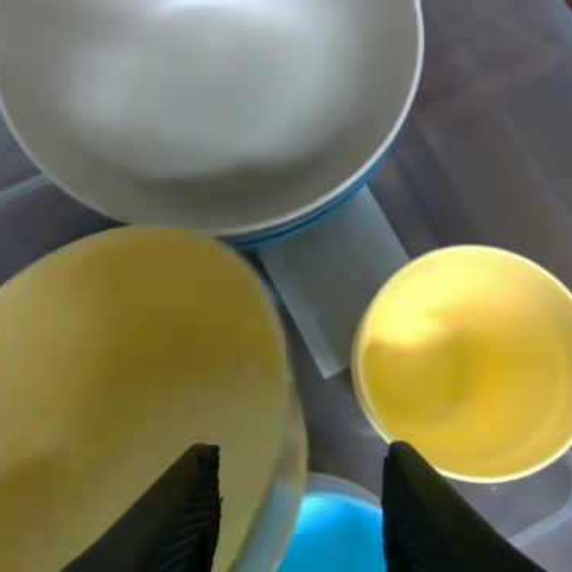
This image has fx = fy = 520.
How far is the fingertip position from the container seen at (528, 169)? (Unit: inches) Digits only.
10.2

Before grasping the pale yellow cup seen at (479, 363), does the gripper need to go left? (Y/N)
N

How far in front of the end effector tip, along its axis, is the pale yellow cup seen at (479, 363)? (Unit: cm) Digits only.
12.4

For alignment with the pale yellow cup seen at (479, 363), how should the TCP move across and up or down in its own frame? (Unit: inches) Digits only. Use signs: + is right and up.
[3.4, -2.4]

